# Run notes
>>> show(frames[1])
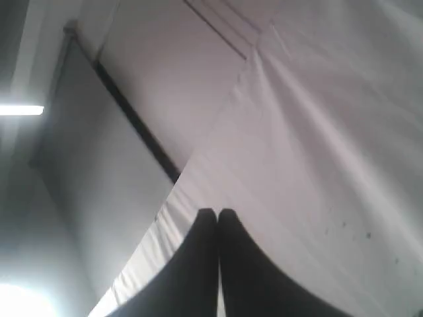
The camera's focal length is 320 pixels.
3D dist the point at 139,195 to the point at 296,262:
600 mm.
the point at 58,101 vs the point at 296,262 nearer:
The point at 296,262.
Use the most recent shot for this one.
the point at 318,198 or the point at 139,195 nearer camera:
The point at 318,198.
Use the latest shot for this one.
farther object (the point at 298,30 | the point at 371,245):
The point at 298,30.
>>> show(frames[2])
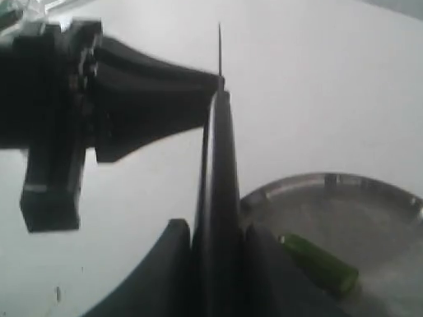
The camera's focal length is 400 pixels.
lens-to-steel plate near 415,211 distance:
422 mm.
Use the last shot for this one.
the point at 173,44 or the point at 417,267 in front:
The point at 417,267.
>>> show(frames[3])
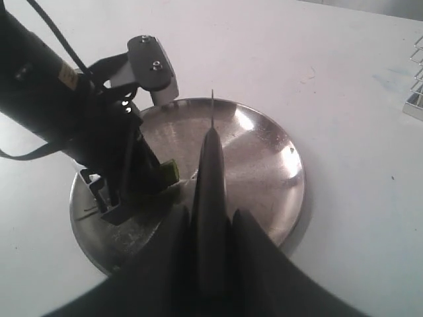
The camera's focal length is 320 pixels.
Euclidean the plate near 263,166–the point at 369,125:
158 mm.
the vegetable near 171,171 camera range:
358 mm.
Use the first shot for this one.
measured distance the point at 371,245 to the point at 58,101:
1356 mm.
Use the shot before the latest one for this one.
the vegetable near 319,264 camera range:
376 mm.
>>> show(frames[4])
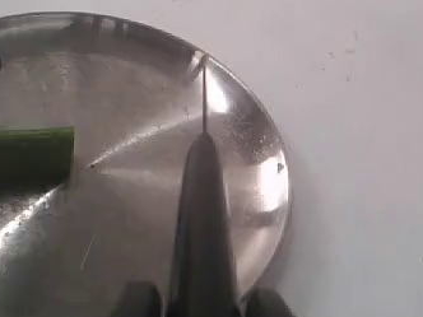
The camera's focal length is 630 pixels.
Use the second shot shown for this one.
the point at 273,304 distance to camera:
74 mm.
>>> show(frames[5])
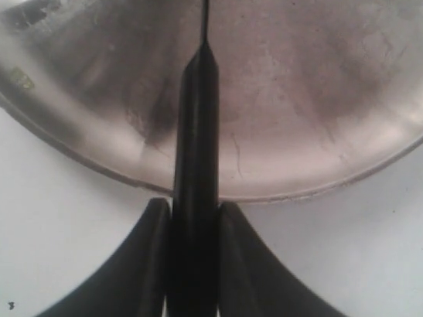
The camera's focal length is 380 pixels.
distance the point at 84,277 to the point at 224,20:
124 mm.
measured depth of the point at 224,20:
160 mm.
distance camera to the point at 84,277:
163 mm.
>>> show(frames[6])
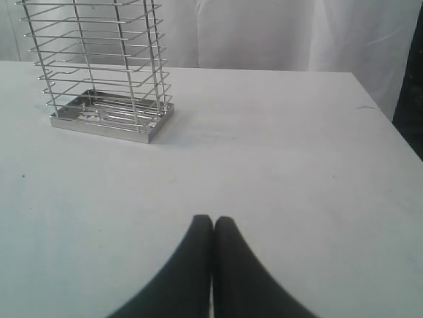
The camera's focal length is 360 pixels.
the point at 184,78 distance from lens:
618 mm.
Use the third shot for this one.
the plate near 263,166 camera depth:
390 mm.
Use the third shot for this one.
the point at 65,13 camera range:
830 mm.
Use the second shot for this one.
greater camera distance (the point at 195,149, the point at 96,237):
The point at 195,149.
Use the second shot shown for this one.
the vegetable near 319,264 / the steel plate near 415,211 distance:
128 mm.
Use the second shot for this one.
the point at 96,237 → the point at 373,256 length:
306 mm.
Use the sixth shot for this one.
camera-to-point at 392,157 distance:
419 mm.
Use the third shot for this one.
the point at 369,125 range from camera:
431 mm.
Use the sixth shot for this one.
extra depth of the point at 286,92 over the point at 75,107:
89 mm.
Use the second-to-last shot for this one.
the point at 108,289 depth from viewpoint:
71 mm.
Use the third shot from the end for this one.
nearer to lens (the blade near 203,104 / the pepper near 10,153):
The pepper.
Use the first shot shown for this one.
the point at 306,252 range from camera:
500 mm.
